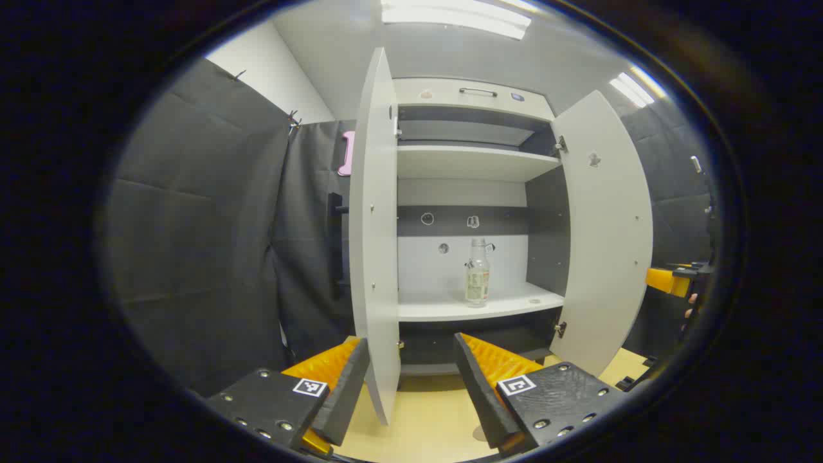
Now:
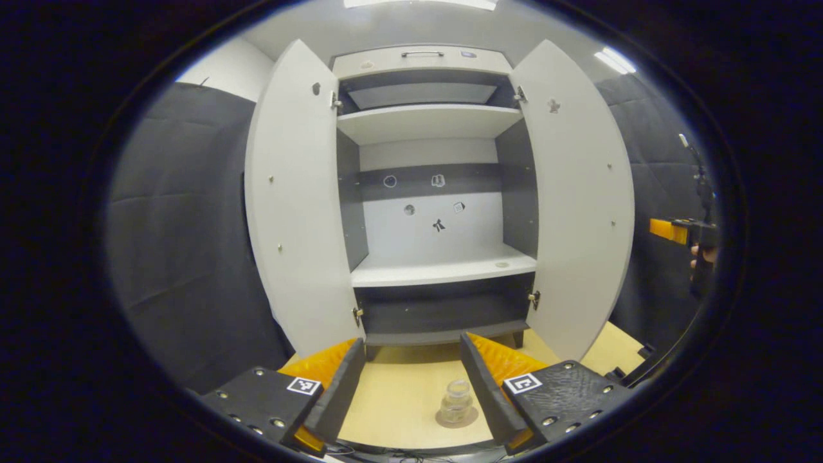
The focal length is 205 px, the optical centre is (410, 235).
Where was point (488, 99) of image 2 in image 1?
[522, 142]
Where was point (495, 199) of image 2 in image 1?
[522, 242]
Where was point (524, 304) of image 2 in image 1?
[549, 335]
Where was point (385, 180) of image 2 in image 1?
[422, 217]
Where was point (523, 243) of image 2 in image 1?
[548, 282]
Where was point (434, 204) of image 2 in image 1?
[467, 244]
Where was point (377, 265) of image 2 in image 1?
[411, 301]
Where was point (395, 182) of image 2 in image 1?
[432, 220]
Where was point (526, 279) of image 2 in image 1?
[552, 314]
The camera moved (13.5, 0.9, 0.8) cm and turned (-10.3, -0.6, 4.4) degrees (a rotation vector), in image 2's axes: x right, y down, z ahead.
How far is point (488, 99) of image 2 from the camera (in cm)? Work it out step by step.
In image 1: (522, 142)
Lens distortion: too large to triangulate
Depth ≈ 57.7 cm
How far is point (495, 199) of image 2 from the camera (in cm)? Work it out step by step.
In image 1: (522, 242)
Lens distortion: too large to triangulate
Depth ≈ 72.0 cm
